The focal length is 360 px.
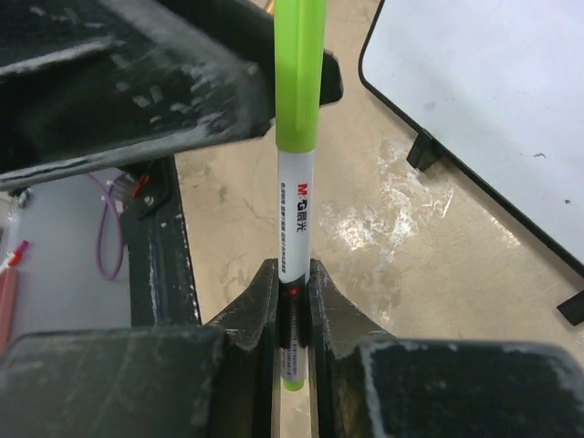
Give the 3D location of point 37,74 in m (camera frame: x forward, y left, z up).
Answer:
(0.088, 0.065, 0.037)

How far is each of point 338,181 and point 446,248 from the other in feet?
0.41

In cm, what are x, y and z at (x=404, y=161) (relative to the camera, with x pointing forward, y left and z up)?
(31.7, -9.3, 5.5)

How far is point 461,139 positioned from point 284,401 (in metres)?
0.25

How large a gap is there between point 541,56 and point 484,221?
11.1 centimetres

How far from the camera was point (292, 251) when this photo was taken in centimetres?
10.8

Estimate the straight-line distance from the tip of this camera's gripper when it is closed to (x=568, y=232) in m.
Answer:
0.16

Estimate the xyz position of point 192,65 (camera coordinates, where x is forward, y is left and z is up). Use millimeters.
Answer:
(79, 24, 35)

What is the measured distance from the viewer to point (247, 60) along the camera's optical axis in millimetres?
85

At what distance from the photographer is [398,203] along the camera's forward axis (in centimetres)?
30.7

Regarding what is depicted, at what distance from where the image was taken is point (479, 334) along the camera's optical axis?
24.0 cm

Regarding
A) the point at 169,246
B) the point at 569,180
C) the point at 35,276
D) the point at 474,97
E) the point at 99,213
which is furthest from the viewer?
the point at 35,276

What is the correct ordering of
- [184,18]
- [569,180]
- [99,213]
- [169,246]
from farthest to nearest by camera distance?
[99,213] > [169,246] > [569,180] > [184,18]

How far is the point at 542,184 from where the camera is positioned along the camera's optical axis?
211mm

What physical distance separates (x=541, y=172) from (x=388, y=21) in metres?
0.19

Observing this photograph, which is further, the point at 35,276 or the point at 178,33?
the point at 35,276

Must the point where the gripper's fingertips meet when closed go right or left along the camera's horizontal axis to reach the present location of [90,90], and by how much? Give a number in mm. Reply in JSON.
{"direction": "left", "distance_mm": 49}

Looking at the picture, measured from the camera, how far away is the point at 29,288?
665 mm

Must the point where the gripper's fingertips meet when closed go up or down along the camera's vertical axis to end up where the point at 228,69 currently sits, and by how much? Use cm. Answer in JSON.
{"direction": "up", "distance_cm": 5.1}

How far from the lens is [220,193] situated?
0.45 metres

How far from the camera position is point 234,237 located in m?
0.41

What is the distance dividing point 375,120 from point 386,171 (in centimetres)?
6.0

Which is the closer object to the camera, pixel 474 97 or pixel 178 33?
pixel 178 33

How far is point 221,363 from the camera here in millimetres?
33

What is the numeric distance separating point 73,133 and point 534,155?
0.772 ft

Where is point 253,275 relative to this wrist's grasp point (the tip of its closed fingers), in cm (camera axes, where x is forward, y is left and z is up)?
(22.4, 4.6, -3.4)
